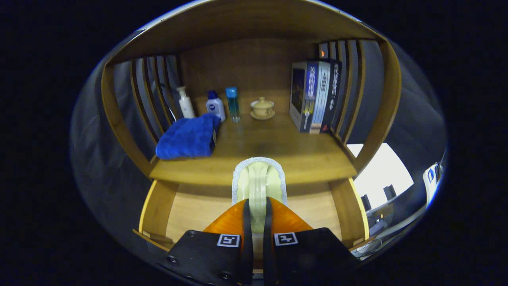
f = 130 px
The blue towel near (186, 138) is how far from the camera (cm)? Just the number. 30
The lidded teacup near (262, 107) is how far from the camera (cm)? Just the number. 43
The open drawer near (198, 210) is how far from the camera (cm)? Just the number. 31
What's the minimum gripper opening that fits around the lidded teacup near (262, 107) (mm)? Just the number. 78
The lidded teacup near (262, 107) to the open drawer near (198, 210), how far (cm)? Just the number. 43
